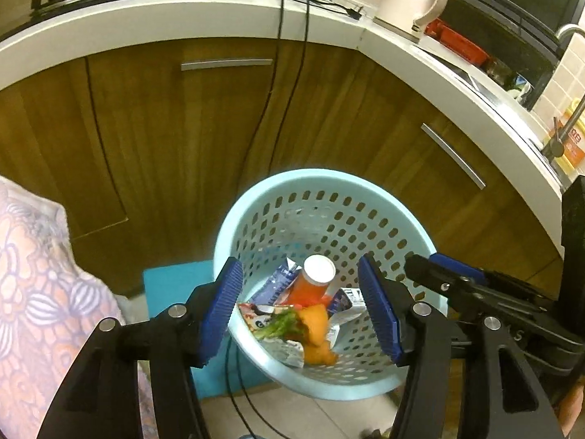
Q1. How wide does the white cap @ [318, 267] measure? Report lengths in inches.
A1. Around 2.1 in across.

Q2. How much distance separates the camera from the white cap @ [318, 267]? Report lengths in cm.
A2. Roughly 39.3 cm from the viewpoint.

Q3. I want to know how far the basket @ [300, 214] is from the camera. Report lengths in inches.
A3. It's roughly 14.2 in from the lens.

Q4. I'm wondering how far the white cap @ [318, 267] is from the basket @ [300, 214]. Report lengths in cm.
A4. Just about 9.9 cm.

